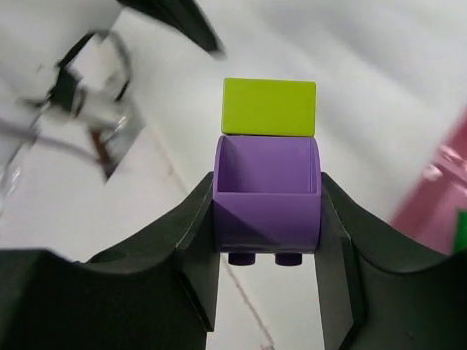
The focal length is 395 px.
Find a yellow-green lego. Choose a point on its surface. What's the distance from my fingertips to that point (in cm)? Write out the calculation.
Where the fingertips would meet: pixel (267, 184), depth ≈ 14.9 cm
Yellow-green lego: pixel (267, 108), depth ≈ 13.3 cm
Ahead = object depth − fingertip depth = 13.3 − 14.9 = -1.6 cm
Right of the fingertips ≈ 0.0 cm
Down from the fingertips ≈ -2.8 cm
Straight-line distance = √(ahead² + right² + down²) = √((-1.6)² + 0.0² + (-2.8)²) = 3.2 cm
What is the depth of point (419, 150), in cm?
37.2
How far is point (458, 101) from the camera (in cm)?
36.4
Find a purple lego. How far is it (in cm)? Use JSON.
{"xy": [267, 218], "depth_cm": 11.6}
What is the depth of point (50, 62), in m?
0.60
